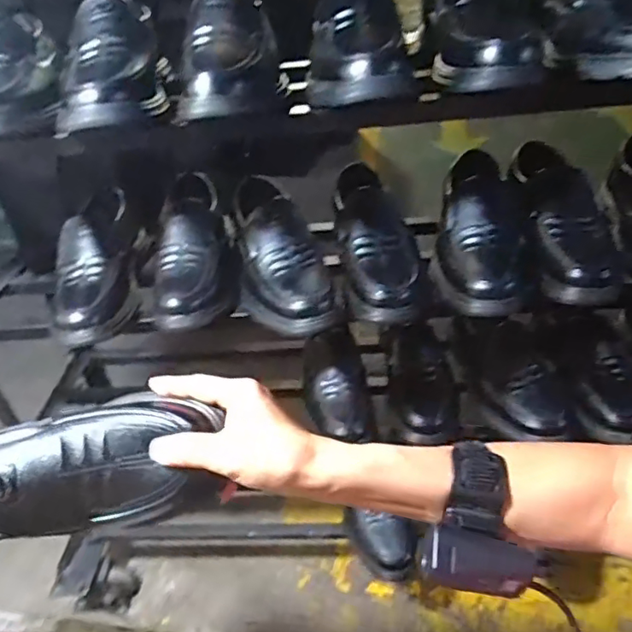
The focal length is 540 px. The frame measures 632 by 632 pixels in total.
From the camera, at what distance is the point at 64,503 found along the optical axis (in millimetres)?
371

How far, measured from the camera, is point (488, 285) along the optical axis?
1.819 ft

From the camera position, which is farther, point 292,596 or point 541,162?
point 292,596

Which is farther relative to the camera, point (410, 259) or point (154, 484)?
point (410, 259)

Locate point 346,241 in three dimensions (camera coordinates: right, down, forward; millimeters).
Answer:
(34, -84, 607)

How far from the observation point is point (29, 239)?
865 mm

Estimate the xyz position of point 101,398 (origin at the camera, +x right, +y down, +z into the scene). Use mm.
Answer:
(-365, 140, 923)

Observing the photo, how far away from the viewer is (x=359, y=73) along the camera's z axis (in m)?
0.433

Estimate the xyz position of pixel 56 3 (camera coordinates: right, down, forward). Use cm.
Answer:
(-80.6, -97.1, 168.8)

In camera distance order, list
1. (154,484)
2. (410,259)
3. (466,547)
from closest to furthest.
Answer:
(466,547)
(154,484)
(410,259)

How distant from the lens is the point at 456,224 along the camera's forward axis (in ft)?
2.053

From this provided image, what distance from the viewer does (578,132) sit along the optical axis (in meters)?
0.756

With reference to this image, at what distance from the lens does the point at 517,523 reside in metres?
0.364

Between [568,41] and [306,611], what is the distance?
91.5 centimetres

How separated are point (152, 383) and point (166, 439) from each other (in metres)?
0.055

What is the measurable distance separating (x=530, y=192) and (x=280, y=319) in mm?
346

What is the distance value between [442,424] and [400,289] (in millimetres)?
237

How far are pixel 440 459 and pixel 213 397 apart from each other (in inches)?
6.44

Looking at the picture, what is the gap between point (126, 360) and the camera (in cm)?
97.7

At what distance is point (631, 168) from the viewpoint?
669 millimetres

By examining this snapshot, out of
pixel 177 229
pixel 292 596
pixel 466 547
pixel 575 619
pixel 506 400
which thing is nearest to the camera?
pixel 466 547

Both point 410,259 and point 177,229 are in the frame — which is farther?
point 177,229

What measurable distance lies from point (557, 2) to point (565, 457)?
406mm
